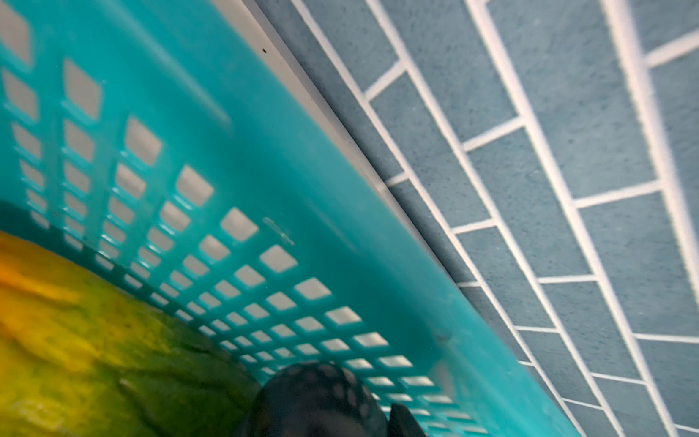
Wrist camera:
Question: Which sits closer to the camera, point [306, 429] or point [487, 39], in this frame?
Answer: That's point [306, 429].

Question: What's the as-the-crow-flies distance from point [481, 206] to point [98, 168]?
Answer: That's roughly 22.0 cm.

Question: Which one is closer to the lens, point [98, 168] or point [330, 7], in this image?
Answer: It looks like point [98, 168] is nearer.

